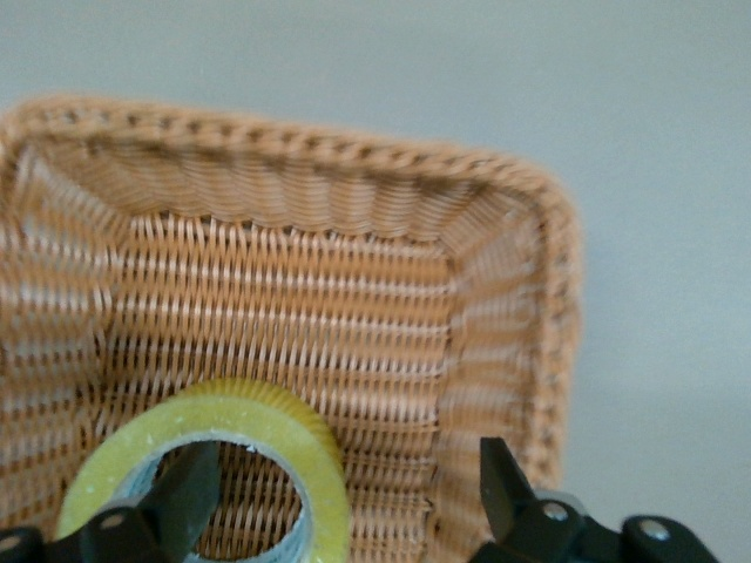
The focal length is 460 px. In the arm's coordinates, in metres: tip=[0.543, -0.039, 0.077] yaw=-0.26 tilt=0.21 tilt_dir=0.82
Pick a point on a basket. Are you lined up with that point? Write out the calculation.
Basket: at (392, 280)
Where the gripper would land: (342, 410)
Error right in the image ≈ 0.026 m
Error up in the image ≈ 0.066 m
Image right, in the arm's axes = (cos(yaw), sin(yaw)) = (cos(-0.26), sin(-0.26)) = (0.966, -0.257)
Image up, in the arm's axes = (-sin(yaw), cos(yaw)) = (0.257, 0.966)
Move = error right * image right + error up * image up = 0.026 * (0.966, -0.257) + 0.066 * (0.257, 0.966) = (0.042, 0.057) m
Goal = tip + move = (0.543, -0.039) + (0.042, 0.057) = (0.585, 0.018) m
Distance to move = sqrt(0.042^2 + 0.057^2) = 0.071 m
Lined up (within 0.02 m)? 0.071 >= 0.02, so no
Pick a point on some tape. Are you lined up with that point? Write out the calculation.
Tape: at (256, 415)
Where the gripper would land: (342, 410)
Error right in the image ≈ -0.035 m
Error up in the image ≈ 0.008 m
Image right, in the arm's axes = (cos(yaw), sin(yaw)) = (cos(-0.26), sin(-0.26)) = (0.966, -0.257)
Image up, in the arm's axes = (-sin(yaw), cos(yaw)) = (0.257, 0.966)
Move = error right * image right + error up * image up = -0.035 * (0.966, -0.257) + 0.008 * (0.257, 0.966) = (-0.032, 0.017) m
Goal = tip + move = (0.543, -0.039) + (-0.032, 0.017) = (0.511, -0.022) m
Distance to move = sqrt((-0.032)^2 + 0.017^2) = 0.036 m
Lined up (within 0.02 m)? 0.036 >= 0.02, so no
